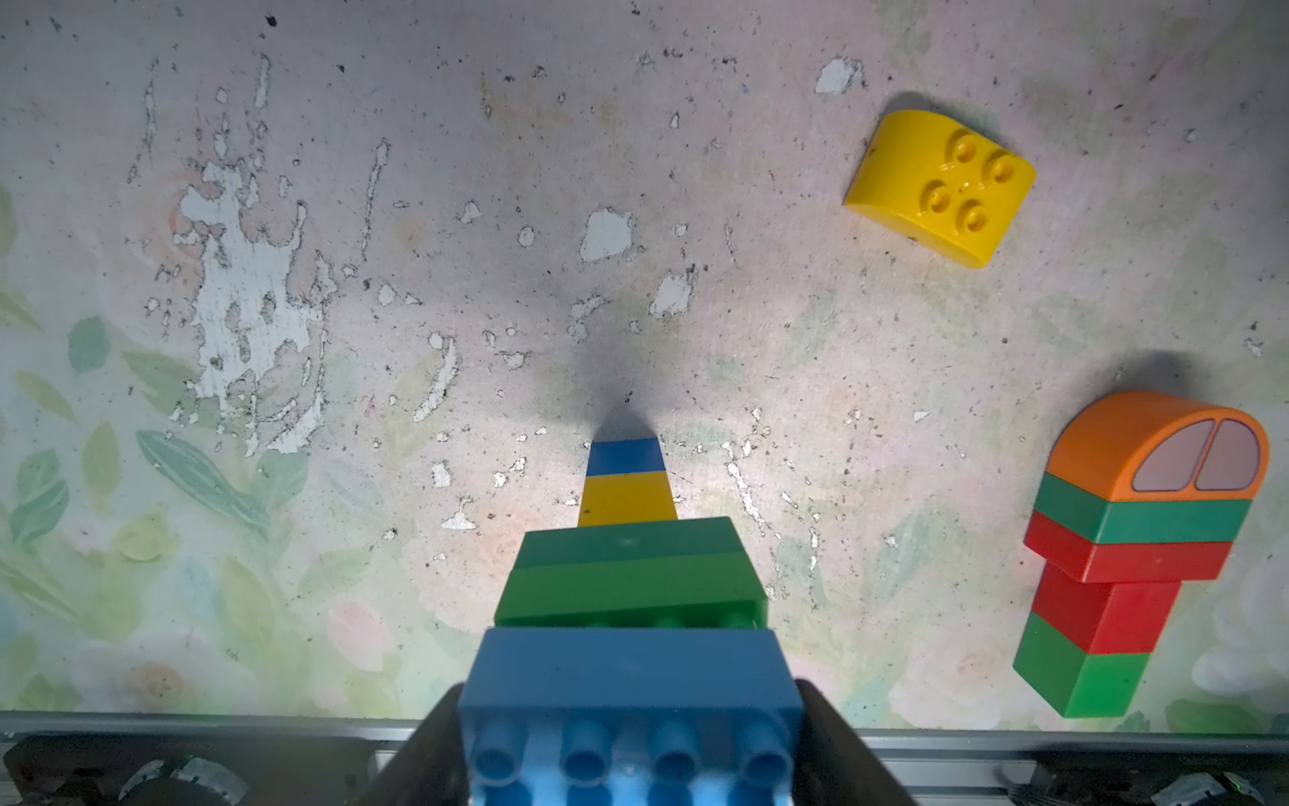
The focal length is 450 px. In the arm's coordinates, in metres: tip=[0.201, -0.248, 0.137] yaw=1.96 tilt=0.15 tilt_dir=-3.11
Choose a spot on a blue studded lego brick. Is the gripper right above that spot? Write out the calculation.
Blue studded lego brick: at (633, 455)
Going straight down, the gripper lands at: (631, 688)
Error right in the picture: about 0.007 m
Error up in the picture: about 0.007 m
Picture right, in the arm's axes = (cos(yaw), sin(yaw)) = (cos(1.96), sin(1.96)) = (-0.379, 0.925)
Picture up, in the arm's axes = (-sin(yaw), cos(yaw)) = (-0.925, -0.379)
Move = error right * picture right + error up * picture up = 0.007 * (-0.379, 0.925) + 0.007 * (-0.925, -0.379) = (-0.009, 0.004) m
Target = tip + move = (0.201, -0.248) + (-0.009, 0.004) = (0.192, -0.244) m
Length of the move = sqrt((-0.009)^2 + 0.004^2) = 0.010 m
Lined up (within 0.02 m)? 0.010 < 0.02, so yes
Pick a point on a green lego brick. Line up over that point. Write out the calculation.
Green lego brick: at (1085, 684)
Going straight down, the gripper lands at: (631, 688)
Error right in the picture: about 0.228 m
Error up in the picture: about -0.103 m
Picture right, in the arm's axes = (cos(yaw), sin(yaw)) = (cos(1.96), sin(1.96)) = (-0.379, 0.925)
Picture up, in the arm's axes = (-sin(yaw), cos(yaw)) = (-0.925, -0.379)
Move = error right * picture right + error up * picture up = 0.228 * (-0.379, 0.925) + (-0.103) * (-0.925, -0.379) = (0.009, 0.250) m
Target = tip + move = (0.201, -0.248) + (0.009, 0.250) = (0.210, 0.002) m
Length of the move = sqrt(0.009^2 + 0.250^2) = 0.250 m
Lined up already (within 0.02 m)? 0.250 >= 0.02, so no
